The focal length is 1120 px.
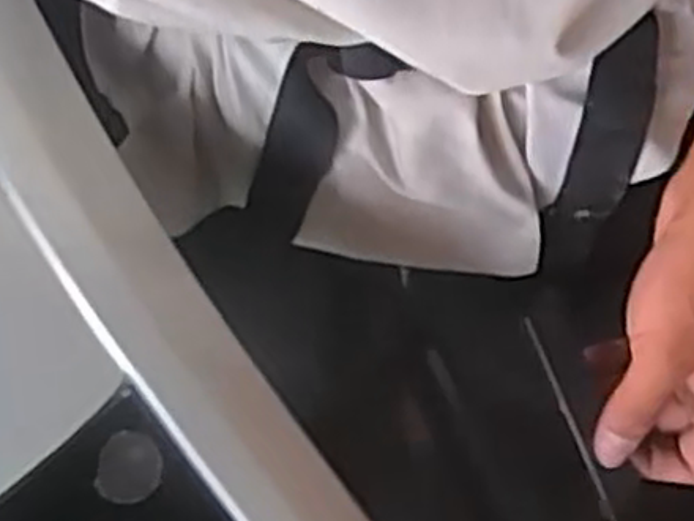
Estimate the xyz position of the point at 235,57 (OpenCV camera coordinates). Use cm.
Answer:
(-4.9, -9.0, 49.2)

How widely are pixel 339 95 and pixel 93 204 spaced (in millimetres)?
116

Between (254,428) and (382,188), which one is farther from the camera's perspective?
(382,188)

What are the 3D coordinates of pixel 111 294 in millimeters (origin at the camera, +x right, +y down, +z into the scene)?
(-98, 14, 461)

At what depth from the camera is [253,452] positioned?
0.477m

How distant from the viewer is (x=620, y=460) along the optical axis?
1.598ft

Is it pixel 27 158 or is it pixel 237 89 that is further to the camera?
pixel 237 89

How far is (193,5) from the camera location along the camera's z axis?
39.2cm

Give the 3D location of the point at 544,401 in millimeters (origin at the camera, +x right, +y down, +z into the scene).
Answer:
(193, 137, 1095)

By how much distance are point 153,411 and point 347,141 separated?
147 millimetres

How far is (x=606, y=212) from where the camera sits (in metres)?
0.575

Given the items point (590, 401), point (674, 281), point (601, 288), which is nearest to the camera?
point (674, 281)

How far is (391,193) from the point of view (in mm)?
542

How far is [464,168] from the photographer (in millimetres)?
510

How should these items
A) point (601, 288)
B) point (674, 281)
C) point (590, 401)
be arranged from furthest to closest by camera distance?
point (601, 288) > point (590, 401) > point (674, 281)

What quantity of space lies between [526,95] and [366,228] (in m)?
0.120

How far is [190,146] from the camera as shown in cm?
56.0

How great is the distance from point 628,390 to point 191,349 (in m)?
0.184

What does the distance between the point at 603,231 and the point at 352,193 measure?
5.31 inches

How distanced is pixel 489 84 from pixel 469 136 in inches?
3.58

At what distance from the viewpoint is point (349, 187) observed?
0.541m

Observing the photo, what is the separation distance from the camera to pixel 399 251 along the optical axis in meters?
0.587
